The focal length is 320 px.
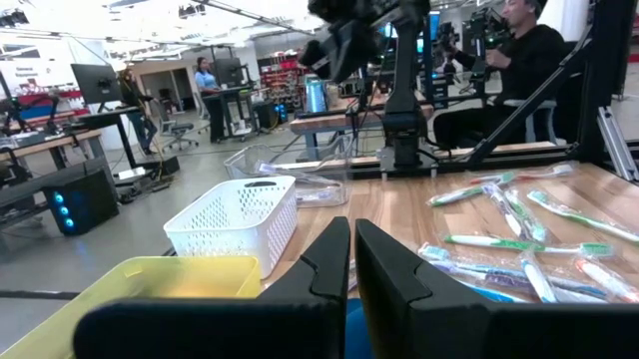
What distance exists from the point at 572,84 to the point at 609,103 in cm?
10.0

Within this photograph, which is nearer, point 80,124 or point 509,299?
point 509,299

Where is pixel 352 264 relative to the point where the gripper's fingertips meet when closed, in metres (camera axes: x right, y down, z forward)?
(0.032, 0.093, 0.333)

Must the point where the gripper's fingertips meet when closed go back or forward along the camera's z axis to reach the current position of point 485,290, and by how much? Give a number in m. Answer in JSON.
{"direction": "forward", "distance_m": 0.251}

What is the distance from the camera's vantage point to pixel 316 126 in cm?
200.4

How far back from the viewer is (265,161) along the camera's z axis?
2.542 feet

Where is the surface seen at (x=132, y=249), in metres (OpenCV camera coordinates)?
(-1.673, 0.594, 2.829)

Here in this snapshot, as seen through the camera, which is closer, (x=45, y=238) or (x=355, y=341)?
(x=355, y=341)

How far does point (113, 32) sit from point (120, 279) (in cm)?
606.2

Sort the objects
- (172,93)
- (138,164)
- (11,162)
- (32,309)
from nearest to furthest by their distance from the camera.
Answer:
(32,309), (11,162), (138,164), (172,93)

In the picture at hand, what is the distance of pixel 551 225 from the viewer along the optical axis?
18.79 inches

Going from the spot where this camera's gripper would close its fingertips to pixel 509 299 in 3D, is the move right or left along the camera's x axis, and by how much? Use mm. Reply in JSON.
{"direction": "right", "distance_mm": 190}

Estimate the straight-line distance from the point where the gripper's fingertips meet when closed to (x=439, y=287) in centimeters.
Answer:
4.9

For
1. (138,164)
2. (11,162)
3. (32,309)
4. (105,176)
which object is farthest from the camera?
(138,164)

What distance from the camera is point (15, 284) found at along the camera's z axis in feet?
8.289

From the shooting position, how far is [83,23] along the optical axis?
473.7 centimetres

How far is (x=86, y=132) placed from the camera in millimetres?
3645

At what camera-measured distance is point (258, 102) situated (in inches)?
232.31

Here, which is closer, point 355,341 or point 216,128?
point 355,341

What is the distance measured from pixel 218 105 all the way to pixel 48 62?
2.361 meters

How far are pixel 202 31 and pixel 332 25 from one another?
18.867 ft

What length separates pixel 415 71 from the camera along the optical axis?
0.718 meters

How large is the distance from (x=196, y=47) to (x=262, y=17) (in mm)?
1225

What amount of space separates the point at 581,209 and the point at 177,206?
3838mm

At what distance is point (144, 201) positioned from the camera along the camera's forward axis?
410.2cm

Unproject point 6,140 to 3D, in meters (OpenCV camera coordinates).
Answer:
(-3.101, -0.418, 3.147)

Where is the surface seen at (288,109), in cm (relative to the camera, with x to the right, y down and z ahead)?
(-62.2, -134.6, 592.9)
